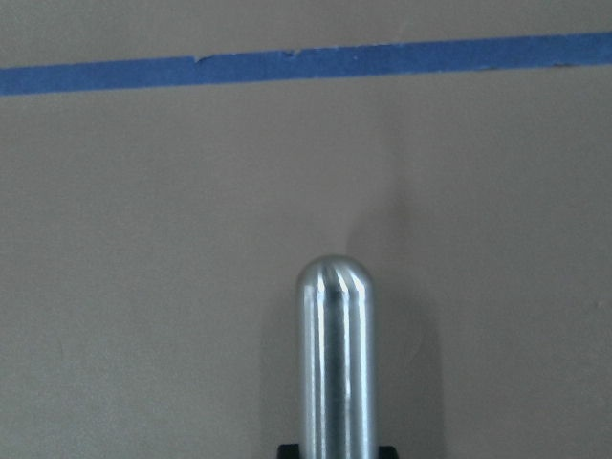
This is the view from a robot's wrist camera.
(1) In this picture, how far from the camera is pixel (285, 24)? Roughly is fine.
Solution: 6 in
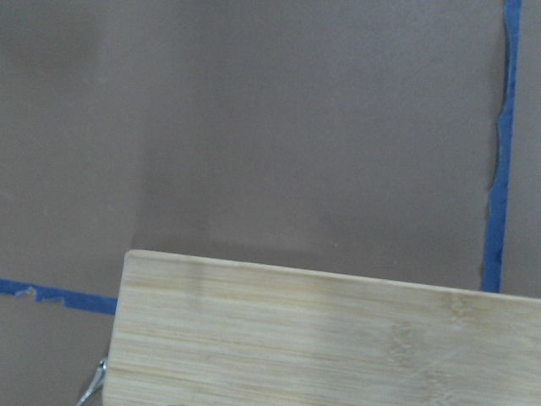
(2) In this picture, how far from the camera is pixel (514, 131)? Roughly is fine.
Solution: 9 in
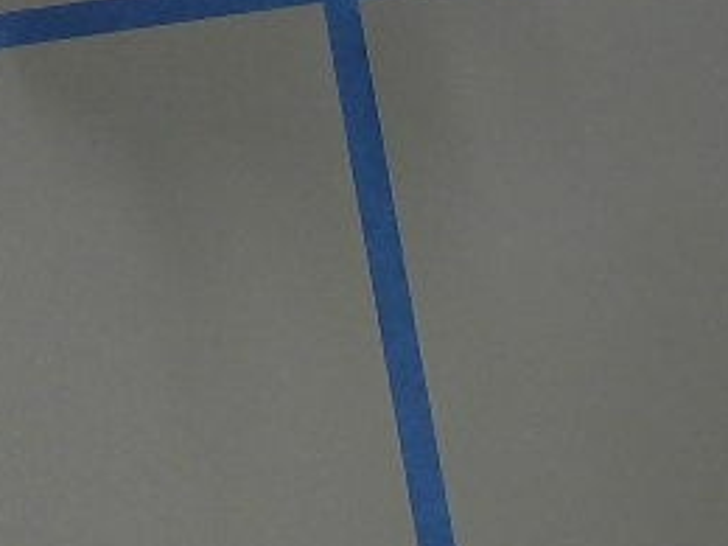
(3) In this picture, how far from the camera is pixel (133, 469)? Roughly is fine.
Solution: 14 in
